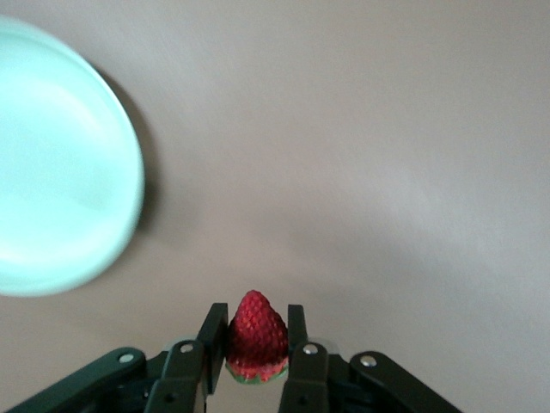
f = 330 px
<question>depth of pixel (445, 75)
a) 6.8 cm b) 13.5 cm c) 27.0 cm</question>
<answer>c</answer>
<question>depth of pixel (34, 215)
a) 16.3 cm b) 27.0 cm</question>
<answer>b</answer>
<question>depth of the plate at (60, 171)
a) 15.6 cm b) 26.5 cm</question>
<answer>b</answer>
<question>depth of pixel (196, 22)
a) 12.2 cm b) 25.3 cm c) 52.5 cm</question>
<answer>b</answer>
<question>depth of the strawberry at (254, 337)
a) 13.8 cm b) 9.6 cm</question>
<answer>a</answer>
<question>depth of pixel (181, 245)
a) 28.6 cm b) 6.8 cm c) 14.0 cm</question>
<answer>a</answer>
